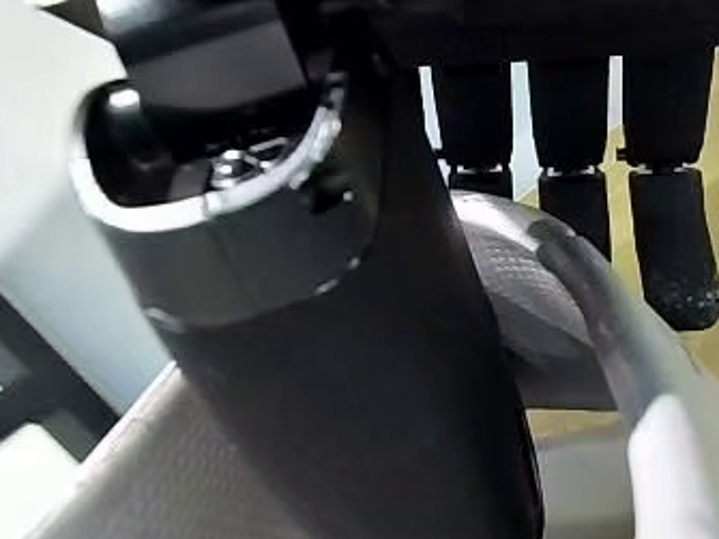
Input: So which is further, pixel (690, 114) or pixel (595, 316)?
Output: pixel (690, 114)
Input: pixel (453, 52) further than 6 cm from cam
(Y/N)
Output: Y
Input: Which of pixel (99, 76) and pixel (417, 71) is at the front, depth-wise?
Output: pixel (417, 71)
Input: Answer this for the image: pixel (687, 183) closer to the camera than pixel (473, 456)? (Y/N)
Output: N
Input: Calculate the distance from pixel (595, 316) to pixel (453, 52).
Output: 3.8 cm
